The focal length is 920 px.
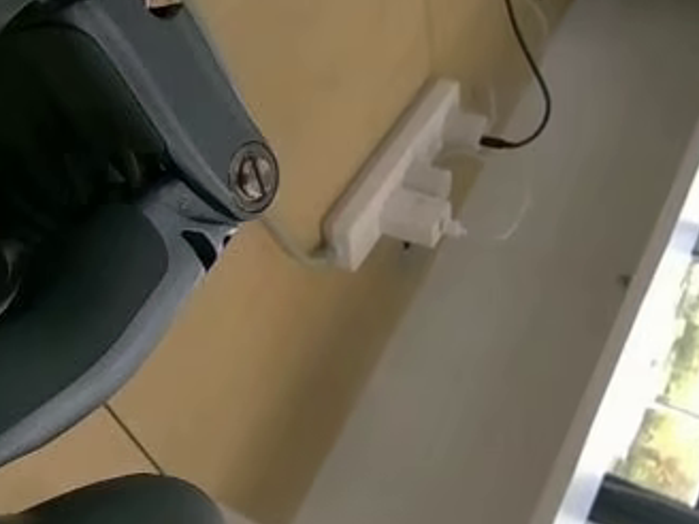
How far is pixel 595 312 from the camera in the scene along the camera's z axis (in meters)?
0.893

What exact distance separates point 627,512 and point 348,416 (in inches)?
98.36

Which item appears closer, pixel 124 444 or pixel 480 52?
pixel 124 444

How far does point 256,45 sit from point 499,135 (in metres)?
0.380

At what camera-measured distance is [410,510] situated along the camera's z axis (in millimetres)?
826

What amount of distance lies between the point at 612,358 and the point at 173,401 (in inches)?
13.27

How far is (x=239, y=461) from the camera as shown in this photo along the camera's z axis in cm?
73.0

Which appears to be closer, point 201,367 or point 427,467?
point 201,367

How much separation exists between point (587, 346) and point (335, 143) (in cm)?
33.1

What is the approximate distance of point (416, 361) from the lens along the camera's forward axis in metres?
0.899

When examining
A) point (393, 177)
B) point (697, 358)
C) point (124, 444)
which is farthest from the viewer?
point (697, 358)

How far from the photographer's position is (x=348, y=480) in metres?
0.849

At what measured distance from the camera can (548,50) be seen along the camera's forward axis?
41.43 inches

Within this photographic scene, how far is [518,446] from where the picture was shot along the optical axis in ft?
2.757

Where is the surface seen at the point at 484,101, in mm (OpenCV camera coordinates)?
(130, -159, 926)

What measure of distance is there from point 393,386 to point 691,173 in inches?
12.68

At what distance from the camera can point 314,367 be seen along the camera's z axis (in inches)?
31.28

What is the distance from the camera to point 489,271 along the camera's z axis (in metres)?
0.934

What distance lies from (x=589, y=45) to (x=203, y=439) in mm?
644

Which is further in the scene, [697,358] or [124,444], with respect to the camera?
[697,358]

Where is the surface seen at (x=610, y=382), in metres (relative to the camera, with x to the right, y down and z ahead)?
(0.192, 0.090, 0.719)

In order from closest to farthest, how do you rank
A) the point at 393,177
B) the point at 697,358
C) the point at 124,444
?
1. the point at 124,444
2. the point at 393,177
3. the point at 697,358

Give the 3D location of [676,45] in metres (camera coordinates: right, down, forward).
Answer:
(0.345, -0.232, 1.026)
